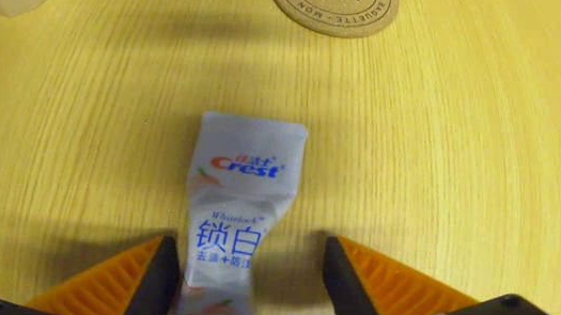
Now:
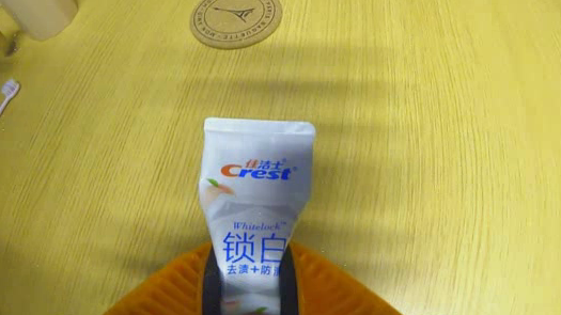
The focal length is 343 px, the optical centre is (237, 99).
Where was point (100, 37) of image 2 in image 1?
[118, 12]
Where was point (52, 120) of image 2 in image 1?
[57, 156]
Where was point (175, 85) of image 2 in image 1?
[280, 95]
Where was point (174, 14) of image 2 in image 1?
out of view
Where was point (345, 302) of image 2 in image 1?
on the gripper
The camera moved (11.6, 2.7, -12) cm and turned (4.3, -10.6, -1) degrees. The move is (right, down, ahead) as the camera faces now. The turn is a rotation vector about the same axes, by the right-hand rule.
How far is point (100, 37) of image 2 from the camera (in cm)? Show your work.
In image 1: (118, 12)
Lens distortion: too large to triangulate
Depth ≈ 36.5 cm
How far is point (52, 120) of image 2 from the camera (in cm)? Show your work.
In image 1: (57, 156)
Lens distortion: too large to triangulate
Depth ≈ 31.1 cm
